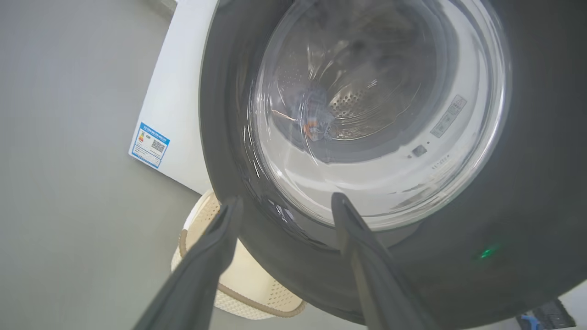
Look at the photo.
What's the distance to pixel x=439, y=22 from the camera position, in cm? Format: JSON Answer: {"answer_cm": 33.2}
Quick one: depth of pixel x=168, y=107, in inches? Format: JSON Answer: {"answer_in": 17.4}
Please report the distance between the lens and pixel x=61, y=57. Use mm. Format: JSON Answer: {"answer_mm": 582}
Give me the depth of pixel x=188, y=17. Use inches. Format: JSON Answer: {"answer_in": 13.4}
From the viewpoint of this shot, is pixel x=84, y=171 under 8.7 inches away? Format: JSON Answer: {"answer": false}
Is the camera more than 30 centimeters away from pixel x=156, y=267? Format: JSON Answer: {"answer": true}
